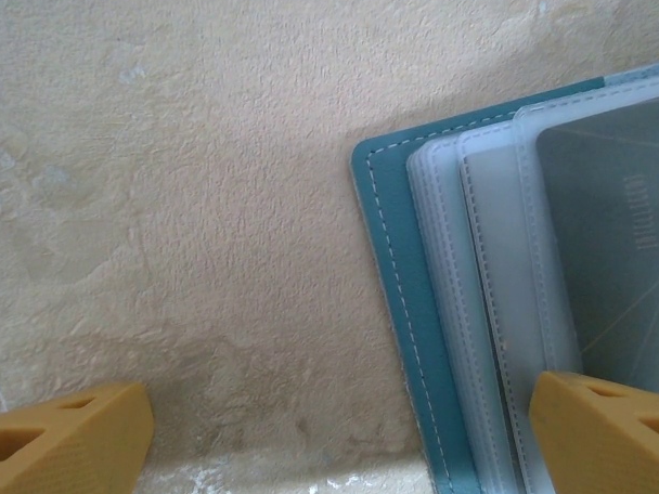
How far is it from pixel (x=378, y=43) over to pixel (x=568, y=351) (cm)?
8 cm
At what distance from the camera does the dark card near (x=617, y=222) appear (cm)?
8 cm
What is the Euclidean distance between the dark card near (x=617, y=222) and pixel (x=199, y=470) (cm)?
10 cm
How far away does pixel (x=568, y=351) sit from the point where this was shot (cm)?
9 cm
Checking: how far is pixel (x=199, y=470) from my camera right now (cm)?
10 cm
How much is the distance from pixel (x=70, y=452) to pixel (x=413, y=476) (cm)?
8 cm
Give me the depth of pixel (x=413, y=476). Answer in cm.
10 cm
